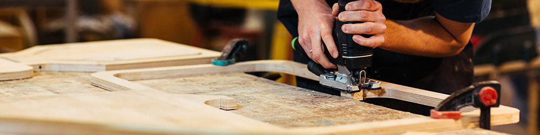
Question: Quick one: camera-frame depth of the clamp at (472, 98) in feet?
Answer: 5.4 feet

